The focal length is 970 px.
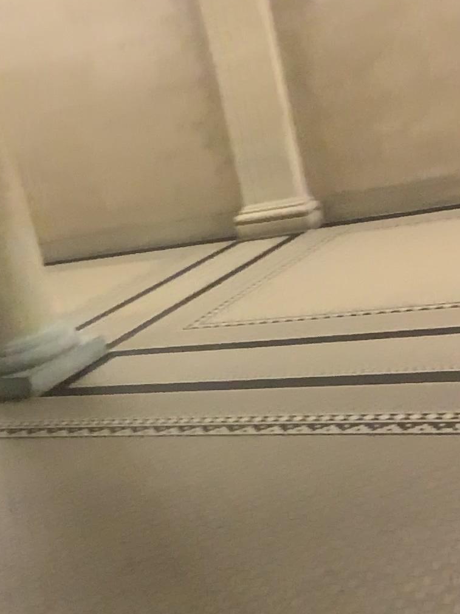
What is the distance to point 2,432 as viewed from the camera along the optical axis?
4600mm

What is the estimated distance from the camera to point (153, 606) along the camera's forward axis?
275 cm

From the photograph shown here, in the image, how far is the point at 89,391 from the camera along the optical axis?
490cm

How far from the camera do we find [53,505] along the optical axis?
3.61m

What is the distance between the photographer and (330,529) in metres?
2.99

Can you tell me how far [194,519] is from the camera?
325cm

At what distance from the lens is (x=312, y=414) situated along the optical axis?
157 inches

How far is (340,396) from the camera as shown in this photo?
412 cm
